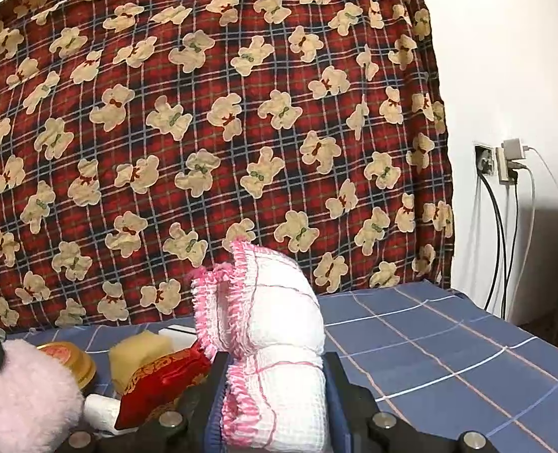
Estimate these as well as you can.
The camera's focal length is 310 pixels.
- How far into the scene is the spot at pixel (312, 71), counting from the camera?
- about 20.0 in
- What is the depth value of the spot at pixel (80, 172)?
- about 16.4 in
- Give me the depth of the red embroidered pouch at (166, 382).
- about 7.0 in
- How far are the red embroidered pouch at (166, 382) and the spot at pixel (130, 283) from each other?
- about 13.4 in
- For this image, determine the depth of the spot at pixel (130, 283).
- about 18.4 in
